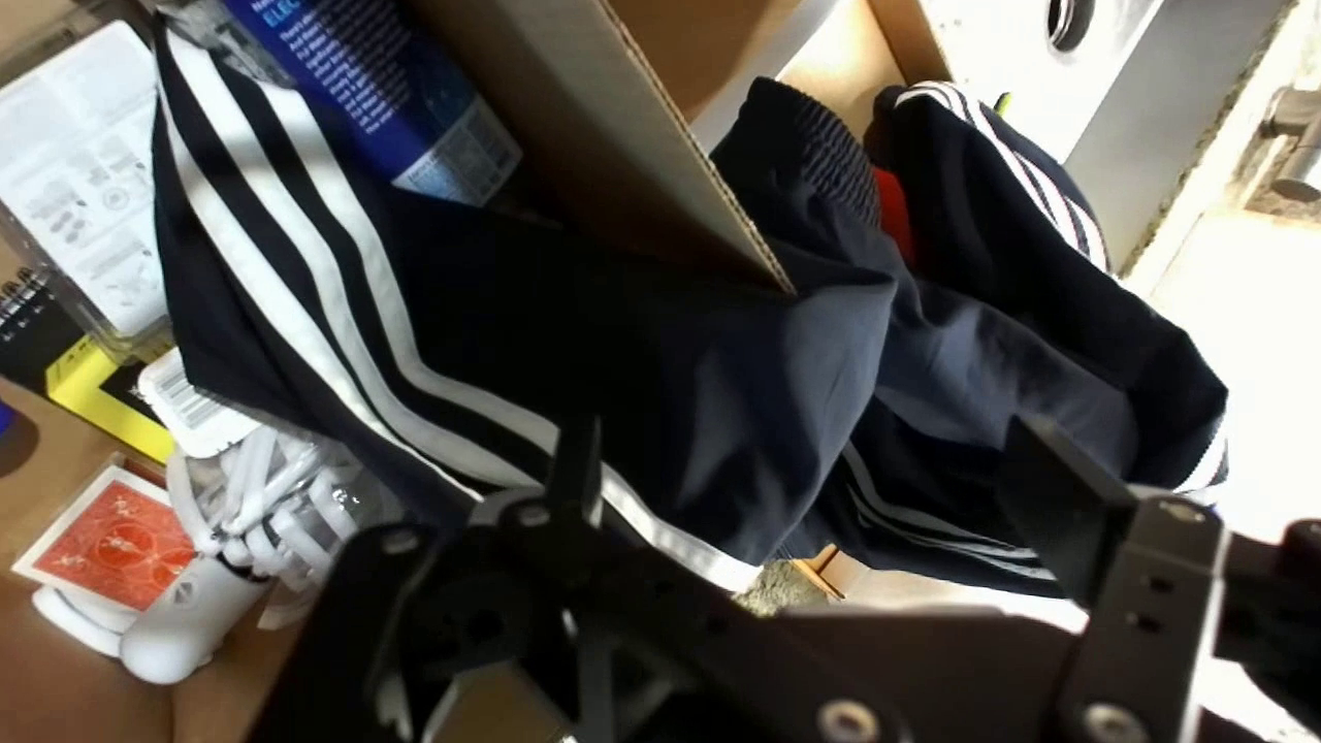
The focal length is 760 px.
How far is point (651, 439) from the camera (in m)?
0.249
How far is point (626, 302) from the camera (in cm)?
25.9
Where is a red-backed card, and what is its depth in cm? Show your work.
Position in the image: (116, 541)
Opposite edges: (66, 509), (158, 596)
Span in the image = sqrt((158 - 66)^2 + (596 - 509)^2) = 127 px
Real span ≈ 6.2 cm
Distance from the camera = focal length * real span / span in the image = 760 * 6.2 / 127 = 37.1 cm
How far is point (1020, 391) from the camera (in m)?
0.402
